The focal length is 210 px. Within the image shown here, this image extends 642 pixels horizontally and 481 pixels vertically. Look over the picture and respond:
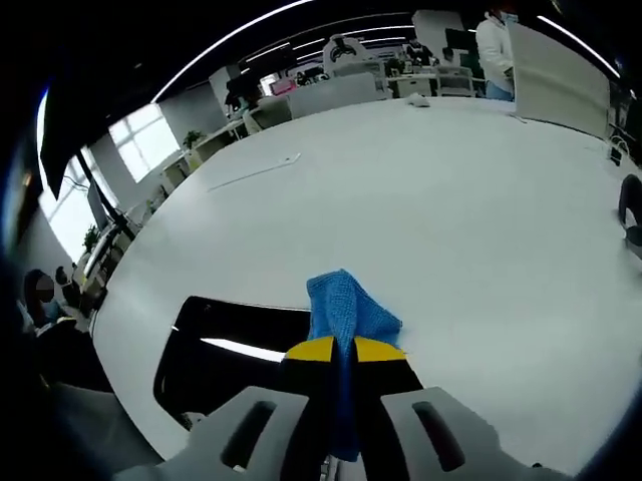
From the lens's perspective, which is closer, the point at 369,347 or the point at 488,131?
the point at 369,347

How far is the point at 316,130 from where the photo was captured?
1.994 ft

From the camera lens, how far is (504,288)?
136mm

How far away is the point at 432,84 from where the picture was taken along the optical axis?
74.67 inches

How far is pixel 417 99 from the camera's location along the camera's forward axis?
0.584 meters

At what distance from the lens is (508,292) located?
0.434 feet

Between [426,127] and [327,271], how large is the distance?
17.39 inches

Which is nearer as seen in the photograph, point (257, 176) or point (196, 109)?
point (257, 176)

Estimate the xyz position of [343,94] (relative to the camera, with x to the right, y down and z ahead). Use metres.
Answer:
(0.059, -0.772, 0.886)

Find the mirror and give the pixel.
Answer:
(231, 356)

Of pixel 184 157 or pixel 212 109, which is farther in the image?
pixel 212 109

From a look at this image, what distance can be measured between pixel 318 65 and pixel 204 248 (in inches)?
240.95

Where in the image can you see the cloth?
[345,312]

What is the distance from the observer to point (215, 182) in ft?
1.824

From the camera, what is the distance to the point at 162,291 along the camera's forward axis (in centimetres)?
26.9

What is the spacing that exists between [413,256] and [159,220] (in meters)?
0.767

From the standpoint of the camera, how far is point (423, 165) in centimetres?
29.7

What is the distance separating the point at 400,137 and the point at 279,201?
294 mm

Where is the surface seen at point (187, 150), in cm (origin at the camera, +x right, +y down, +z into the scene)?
(-284.0, -183.7, 311.0)
